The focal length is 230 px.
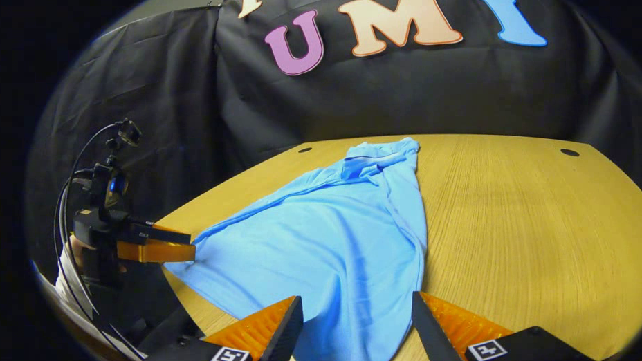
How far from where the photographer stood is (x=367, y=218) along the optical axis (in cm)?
29.4

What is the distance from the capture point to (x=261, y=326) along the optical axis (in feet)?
0.302

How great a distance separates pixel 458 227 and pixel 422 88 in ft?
1.884

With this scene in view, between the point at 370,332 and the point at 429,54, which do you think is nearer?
the point at 370,332

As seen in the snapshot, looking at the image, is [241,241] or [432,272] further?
[241,241]

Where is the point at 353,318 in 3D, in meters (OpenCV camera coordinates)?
(0.023, 0.126, 0.146)

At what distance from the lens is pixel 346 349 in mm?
121

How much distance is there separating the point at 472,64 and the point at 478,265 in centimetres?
65.2

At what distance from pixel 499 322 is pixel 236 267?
1.004ft

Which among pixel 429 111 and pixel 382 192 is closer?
pixel 382 192

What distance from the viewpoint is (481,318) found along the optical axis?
0.071 meters

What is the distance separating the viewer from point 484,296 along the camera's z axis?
0.122 m

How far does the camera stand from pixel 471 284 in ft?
0.458

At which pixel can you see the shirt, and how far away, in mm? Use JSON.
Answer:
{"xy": [335, 247], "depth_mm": 253}

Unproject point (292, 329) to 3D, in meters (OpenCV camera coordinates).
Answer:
(-0.021, 0.098, 0.103)

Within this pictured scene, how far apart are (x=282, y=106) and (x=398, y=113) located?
506mm

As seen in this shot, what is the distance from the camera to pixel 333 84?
75.9cm

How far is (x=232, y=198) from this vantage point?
55.2cm
